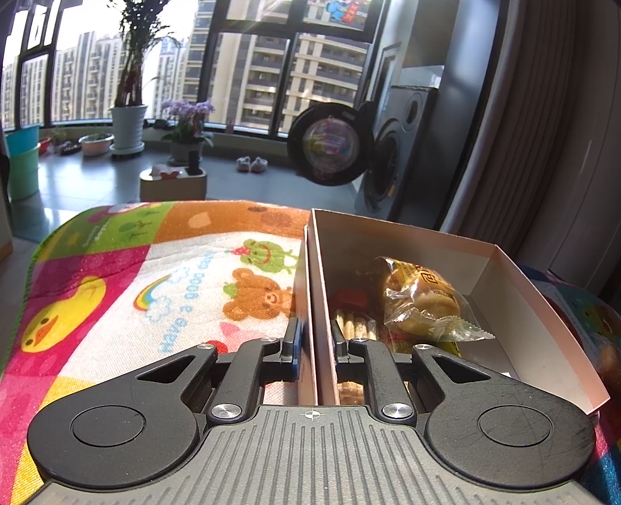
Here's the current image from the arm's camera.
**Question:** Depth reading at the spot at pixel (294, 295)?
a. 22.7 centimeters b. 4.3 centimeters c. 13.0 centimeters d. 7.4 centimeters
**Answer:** a

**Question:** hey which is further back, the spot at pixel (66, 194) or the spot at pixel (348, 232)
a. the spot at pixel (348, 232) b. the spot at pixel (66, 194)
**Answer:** b

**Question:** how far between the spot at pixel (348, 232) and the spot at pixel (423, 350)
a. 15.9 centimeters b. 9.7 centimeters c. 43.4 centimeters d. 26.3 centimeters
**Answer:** a

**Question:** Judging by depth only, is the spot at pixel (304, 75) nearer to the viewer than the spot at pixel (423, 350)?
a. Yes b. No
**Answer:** b

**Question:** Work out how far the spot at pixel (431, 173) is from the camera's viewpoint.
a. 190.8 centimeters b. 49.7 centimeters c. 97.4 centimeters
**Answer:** c

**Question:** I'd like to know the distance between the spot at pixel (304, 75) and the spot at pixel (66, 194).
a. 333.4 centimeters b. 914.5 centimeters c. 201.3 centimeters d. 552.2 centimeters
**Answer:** c

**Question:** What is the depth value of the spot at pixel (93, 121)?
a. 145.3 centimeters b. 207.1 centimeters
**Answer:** b

